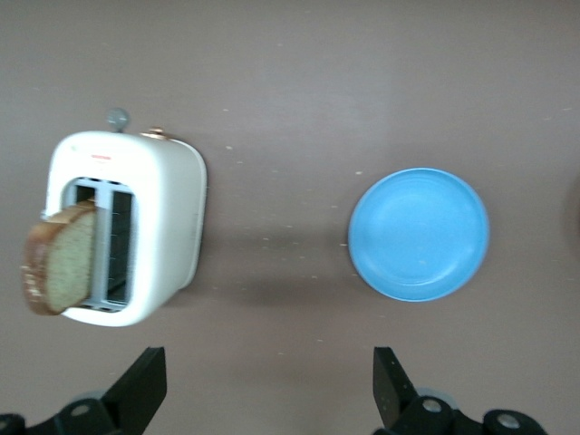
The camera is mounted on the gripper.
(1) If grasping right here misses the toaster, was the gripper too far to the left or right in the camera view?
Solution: right
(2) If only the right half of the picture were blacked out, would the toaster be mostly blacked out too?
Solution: no
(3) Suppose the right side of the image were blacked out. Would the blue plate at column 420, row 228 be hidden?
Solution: yes
